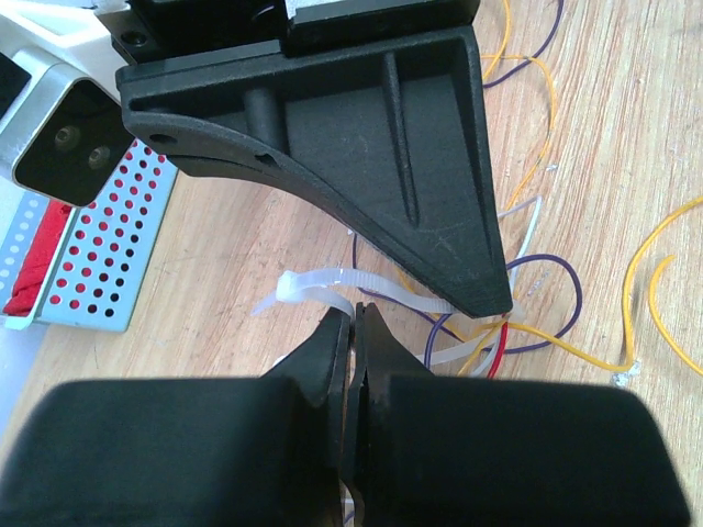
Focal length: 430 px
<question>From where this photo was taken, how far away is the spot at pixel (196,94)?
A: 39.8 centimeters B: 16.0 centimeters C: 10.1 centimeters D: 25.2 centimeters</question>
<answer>C</answer>
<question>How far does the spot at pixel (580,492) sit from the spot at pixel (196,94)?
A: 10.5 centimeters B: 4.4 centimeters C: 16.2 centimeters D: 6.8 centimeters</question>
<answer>A</answer>
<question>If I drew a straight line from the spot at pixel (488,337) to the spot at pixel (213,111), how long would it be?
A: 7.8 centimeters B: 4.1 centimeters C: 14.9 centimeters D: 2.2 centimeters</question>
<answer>C</answer>
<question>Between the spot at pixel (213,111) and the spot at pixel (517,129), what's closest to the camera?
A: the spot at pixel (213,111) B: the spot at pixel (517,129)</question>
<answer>A</answer>
